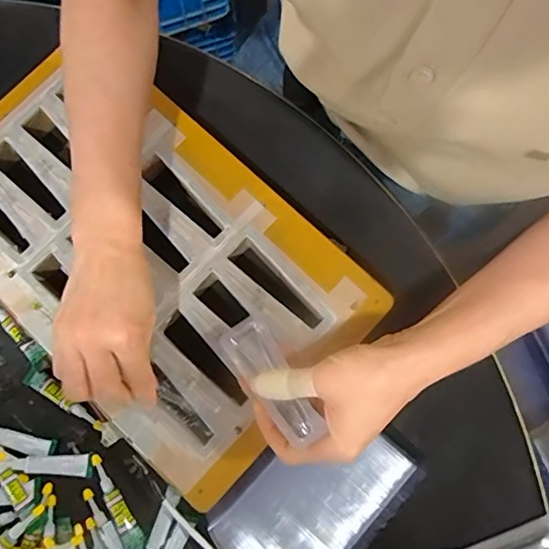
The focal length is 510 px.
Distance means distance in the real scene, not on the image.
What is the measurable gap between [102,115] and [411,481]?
1.169ft

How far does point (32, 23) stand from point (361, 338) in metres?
0.485

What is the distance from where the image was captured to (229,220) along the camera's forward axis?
430 millimetres

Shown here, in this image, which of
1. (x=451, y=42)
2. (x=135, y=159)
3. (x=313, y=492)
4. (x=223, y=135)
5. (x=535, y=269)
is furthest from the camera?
(x=223, y=135)

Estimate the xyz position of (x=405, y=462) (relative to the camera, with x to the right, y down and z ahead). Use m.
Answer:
(0.102, 0.148, 0.406)

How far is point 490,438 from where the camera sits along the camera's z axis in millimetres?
436

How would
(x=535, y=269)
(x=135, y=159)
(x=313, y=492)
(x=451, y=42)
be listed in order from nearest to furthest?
1. (x=451, y=42)
2. (x=535, y=269)
3. (x=135, y=159)
4. (x=313, y=492)

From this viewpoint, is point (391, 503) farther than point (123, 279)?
Yes

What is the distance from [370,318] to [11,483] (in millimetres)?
321

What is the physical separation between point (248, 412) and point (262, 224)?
0.505 ft

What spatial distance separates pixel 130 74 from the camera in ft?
1.171

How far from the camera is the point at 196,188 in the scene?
438 millimetres

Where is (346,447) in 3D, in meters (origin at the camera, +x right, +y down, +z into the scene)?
(0.046, 0.111, 0.331)

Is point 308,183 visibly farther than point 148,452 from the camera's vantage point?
Yes

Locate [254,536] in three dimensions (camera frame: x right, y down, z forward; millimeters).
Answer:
(-17, 206, 403)

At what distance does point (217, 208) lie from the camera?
17.00 inches

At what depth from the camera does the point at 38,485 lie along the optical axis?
16.48 inches

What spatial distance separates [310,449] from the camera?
33.7 centimetres

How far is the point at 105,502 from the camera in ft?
1.359

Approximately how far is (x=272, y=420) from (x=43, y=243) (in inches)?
9.65

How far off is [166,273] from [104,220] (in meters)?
0.078

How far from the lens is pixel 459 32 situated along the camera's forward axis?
21.9cm

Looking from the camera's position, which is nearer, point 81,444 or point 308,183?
point 81,444
